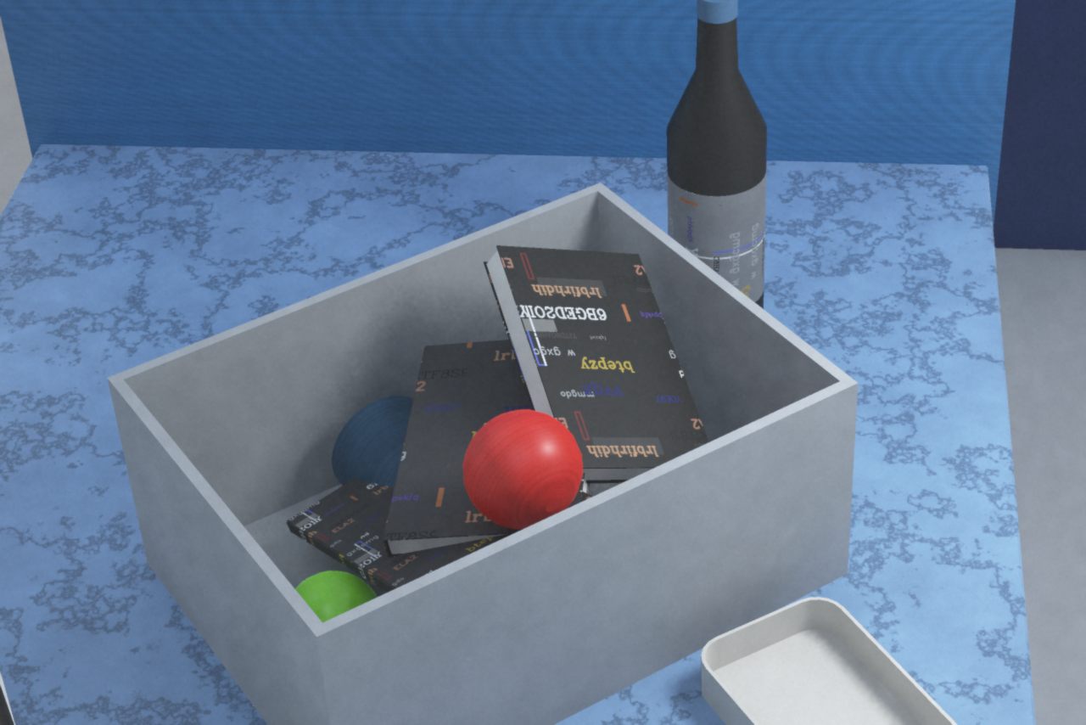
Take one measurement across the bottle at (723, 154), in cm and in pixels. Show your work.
True size ≈ 7.5 cm
Edge pixels: (667, 154), (766, 154)
Size in pixels = 766 - 667 = 99 px
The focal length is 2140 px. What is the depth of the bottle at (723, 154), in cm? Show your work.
Distance from the camera = focal length × true size / size in pixels = 2140 × 7.5 / 99 = 162.1 cm
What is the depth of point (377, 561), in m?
1.41
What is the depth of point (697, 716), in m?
1.40
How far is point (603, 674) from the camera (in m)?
1.40
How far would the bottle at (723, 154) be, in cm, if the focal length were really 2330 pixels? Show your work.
Distance from the camera = focal length × true size / size in pixels = 2330 × 7.5 / 99 = 176.5 cm
